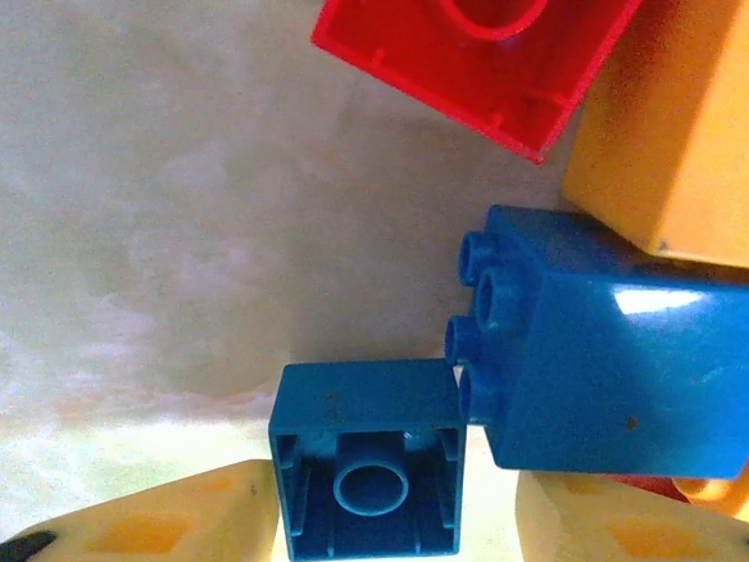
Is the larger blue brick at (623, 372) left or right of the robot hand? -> right
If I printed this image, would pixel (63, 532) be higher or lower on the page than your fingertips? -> lower
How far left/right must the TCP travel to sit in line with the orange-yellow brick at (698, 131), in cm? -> 3.3 centimetres right
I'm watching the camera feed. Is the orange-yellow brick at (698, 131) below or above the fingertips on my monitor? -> above
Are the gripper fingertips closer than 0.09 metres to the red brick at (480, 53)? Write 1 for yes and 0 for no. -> 1
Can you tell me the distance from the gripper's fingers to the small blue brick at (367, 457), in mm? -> roughly 12 millimetres
